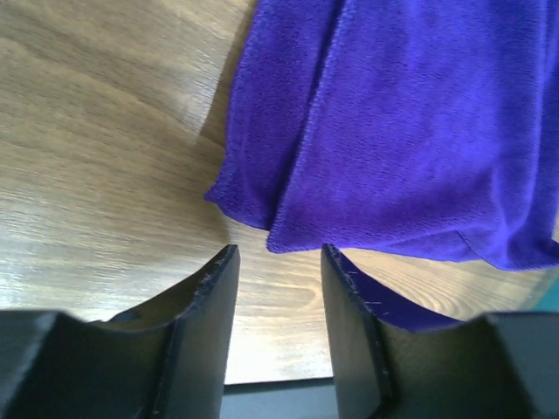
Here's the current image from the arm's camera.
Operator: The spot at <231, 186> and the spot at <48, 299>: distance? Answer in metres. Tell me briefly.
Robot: approx 0.081 meters
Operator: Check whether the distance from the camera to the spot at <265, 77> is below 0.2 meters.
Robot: Yes.
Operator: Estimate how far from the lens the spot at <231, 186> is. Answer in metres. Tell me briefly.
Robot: Close to 0.133 meters.
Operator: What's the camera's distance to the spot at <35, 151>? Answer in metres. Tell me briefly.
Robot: 0.105 meters from the camera.
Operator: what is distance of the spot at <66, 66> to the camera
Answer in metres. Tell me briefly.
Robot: About 0.100 meters.
